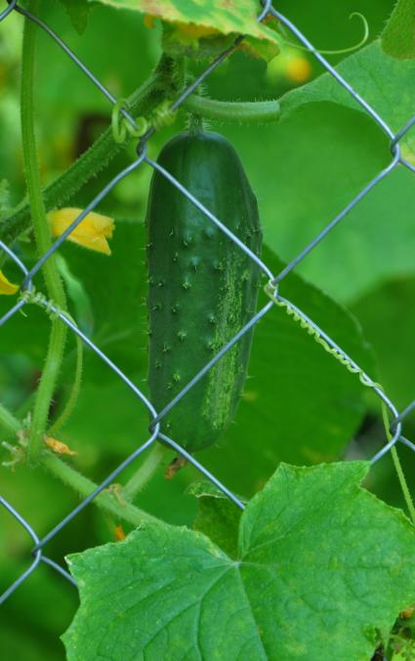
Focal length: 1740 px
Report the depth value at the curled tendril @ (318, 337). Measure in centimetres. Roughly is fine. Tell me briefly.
Looking through the camera, the curled tendril @ (318, 337) is about 52 cm away.
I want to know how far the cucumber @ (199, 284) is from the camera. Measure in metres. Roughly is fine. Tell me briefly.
The range from the camera to the cucumber @ (199, 284) is 0.55 m.
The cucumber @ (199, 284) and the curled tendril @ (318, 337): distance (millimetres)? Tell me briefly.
The vector from the cucumber @ (199, 284) to the curled tendril @ (318, 337) has a length of 50 mm.
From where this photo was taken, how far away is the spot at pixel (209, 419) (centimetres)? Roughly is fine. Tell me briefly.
The range from the camera to the spot at pixel (209, 419) is 57 cm.
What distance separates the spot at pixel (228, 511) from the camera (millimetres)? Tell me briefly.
The estimated depth of the spot at pixel (228, 511) from the camera is 541 mm.
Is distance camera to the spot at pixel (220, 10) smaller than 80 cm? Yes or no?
Yes
